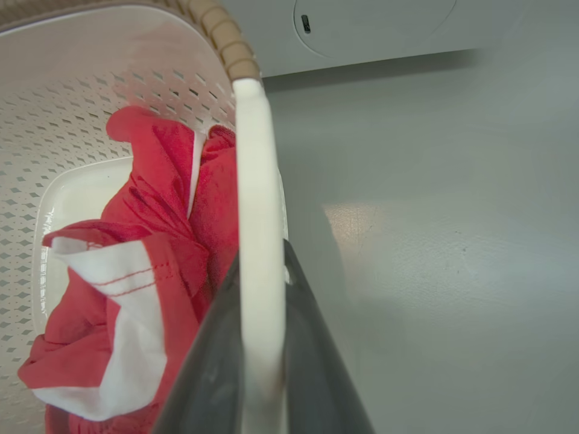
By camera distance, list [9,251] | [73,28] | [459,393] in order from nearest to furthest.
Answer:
[73,28] < [459,393] < [9,251]

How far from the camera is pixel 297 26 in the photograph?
0.777 ft

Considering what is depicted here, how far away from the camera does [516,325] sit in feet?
0.62

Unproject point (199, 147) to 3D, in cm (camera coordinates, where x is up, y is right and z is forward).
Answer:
(4.0, -5.2, 17.5)

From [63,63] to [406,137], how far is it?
220mm

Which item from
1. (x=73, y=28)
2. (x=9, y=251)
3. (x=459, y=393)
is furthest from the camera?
(x=9, y=251)

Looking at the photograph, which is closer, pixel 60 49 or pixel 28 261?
pixel 60 49

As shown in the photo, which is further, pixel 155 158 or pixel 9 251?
pixel 9 251

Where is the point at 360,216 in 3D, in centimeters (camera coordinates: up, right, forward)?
(0.1, 5.3, 22.6)

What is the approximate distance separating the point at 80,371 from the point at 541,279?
277mm

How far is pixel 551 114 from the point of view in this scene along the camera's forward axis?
8.28 inches

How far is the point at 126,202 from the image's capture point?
0.15 m

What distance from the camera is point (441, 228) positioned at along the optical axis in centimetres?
21.2

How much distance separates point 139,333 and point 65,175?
215 mm

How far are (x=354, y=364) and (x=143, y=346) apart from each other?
147mm

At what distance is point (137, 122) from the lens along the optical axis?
0.573ft

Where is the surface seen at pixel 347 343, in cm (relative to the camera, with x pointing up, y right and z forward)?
(-9.1, 4.2, 20.9)

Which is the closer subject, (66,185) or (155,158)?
(155,158)

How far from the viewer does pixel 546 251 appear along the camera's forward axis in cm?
19.5

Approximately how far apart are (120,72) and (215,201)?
8.4 cm

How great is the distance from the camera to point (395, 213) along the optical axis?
0.725 feet

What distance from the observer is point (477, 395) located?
184 millimetres

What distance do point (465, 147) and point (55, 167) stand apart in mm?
328
